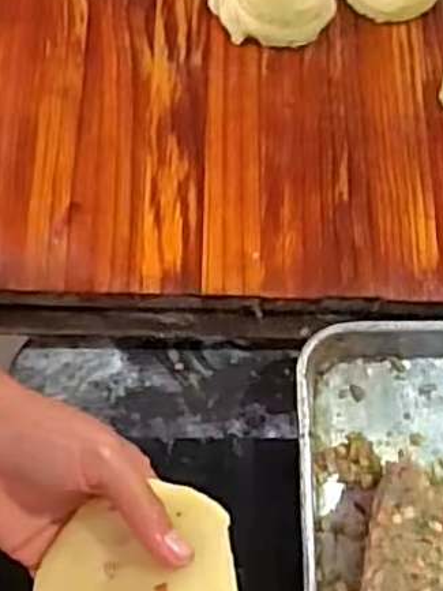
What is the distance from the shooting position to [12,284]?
56.4cm

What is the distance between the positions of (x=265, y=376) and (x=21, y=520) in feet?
0.796

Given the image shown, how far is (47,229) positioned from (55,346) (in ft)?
0.287

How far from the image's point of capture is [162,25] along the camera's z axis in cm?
62.7

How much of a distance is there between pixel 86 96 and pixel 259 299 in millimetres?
206

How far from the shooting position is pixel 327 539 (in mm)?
526

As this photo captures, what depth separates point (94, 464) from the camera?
36.0cm

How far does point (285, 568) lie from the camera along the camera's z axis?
1.654ft

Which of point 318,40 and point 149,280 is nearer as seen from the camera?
point 149,280

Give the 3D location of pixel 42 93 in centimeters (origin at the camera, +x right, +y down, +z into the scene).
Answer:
(-13.3, -15.2, 61.5)

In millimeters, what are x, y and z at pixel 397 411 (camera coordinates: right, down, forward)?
(126, 83, 563)

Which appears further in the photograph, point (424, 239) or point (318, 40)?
point (318, 40)

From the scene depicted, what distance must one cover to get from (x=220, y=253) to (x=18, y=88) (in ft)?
0.661

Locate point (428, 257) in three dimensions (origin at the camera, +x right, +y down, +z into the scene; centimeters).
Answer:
(15.0, -2.8, 57.0)

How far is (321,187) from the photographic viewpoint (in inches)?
23.19

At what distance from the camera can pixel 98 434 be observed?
36.7cm

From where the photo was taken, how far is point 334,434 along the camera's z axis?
555 mm

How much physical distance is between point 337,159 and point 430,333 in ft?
0.497

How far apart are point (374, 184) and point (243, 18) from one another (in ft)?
0.555

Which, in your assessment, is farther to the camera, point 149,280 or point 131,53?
point 131,53

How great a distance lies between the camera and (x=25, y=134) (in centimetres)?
60.6
